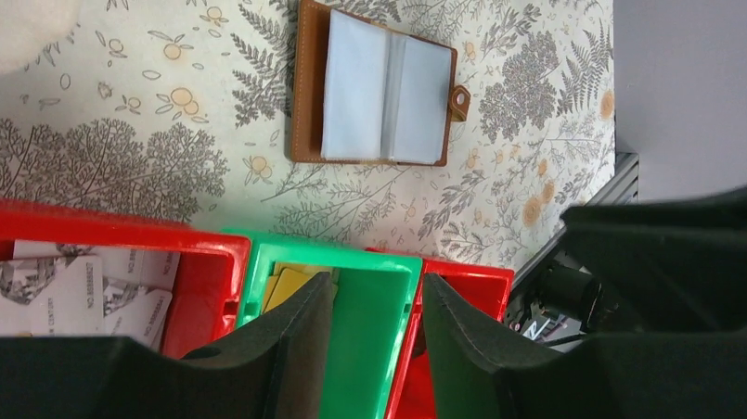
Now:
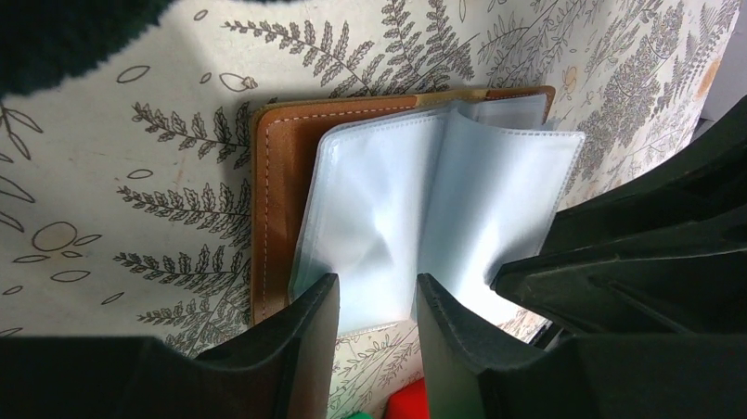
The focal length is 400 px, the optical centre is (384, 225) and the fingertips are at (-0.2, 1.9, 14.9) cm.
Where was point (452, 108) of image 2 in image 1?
[393, 34]
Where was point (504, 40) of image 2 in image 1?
[417, 8]
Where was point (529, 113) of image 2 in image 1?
[440, 58]
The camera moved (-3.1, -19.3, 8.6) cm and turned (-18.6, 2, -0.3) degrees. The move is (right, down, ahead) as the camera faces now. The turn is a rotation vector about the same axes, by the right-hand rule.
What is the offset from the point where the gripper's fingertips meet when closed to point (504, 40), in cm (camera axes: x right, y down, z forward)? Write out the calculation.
Same point in image 1: (417, 8)
Lens distortion: small
Corrected for the turn = (417, 8) rotated by (18.6, -2, 0.3) degrees = (412, -204)
Shift in y = -204 - 40 = -244 px
Pixels from centre = -204 - 225 = -429 px
Depth = (focal length * move down - pixels from centre * move ahead) / shift = (400 * (-19.3) - (-429) * 8.6) / (-244) = (-7720 - (-3689.4)) / (-244) = -4030.6 / (-244) = 16.5 cm
Right of the camera = (x - centre x) * depth / focal length = (504 - 384) * 16.5 / 400 = 5.0 cm
Down from the camera = (y - centre y) * depth / focal length = (40 - 225) * 16.5 / 400 = -7.6 cm
From the fingertips = (right, down, depth) - fingertips = (5.0, -7.6, 16.5) - (-0.2, 1.9, 14.9) = (5.2, -9.5, 1.6) cm
Between the fingers? no
